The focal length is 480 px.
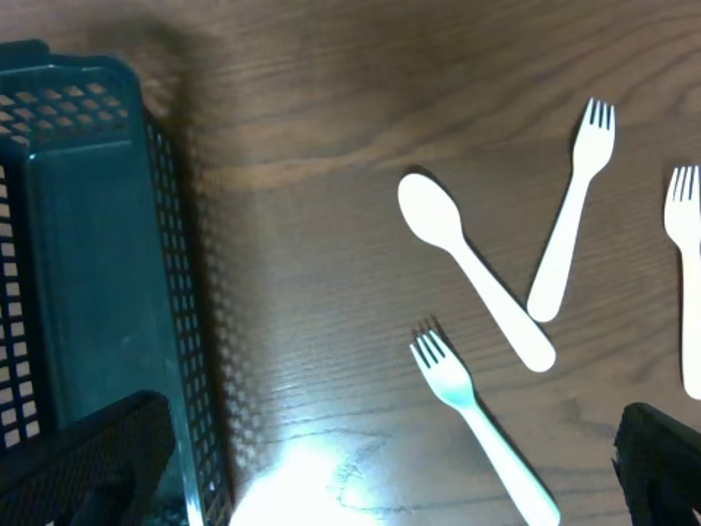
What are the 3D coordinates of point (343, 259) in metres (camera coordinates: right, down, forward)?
(-0.004, -0.002, 0.322)

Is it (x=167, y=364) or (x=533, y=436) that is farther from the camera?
(x=533, y=436)

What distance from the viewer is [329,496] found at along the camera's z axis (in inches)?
12.53

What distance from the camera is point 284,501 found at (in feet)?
1.048

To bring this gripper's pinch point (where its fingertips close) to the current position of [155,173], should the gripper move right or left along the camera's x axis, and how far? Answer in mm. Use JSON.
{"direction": "left", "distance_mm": 110}

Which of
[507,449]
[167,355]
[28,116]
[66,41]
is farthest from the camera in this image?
[66,41]

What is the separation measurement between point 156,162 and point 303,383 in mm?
163

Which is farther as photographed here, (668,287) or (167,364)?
(668,287)

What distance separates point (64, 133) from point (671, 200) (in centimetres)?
40.2

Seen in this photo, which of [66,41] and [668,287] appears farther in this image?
[66,41]

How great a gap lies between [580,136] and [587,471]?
230mm

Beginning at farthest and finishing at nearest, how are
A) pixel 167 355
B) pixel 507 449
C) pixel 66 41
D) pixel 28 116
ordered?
1. pixel 66 41
2. pixel 507 449
3. pixel 28 116
4. pixel 167 355

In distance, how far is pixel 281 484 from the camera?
320 millimetres

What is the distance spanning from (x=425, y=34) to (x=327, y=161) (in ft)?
0.368

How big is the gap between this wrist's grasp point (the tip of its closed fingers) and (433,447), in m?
0.244

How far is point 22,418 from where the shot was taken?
29.5 centimetres

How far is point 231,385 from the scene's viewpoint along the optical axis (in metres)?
0.323

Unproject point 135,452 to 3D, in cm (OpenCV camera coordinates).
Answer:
(-3.8, 3.4, 8.8)

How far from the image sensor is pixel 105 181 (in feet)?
1.072

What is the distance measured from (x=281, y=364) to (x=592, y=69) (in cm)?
29.7

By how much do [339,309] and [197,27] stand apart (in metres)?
0.215

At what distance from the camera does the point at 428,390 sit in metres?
0.317

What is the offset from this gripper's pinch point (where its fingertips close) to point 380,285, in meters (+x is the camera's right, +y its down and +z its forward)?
(0.013, -0.019, 0.226)

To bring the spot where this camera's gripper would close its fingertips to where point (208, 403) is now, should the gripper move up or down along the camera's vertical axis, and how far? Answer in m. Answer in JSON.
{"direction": "down", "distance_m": 0.054}

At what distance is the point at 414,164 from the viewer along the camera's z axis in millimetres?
322

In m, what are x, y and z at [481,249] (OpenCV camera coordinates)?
(0.090, -0.009, 0.318)

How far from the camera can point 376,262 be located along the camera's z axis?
321mm
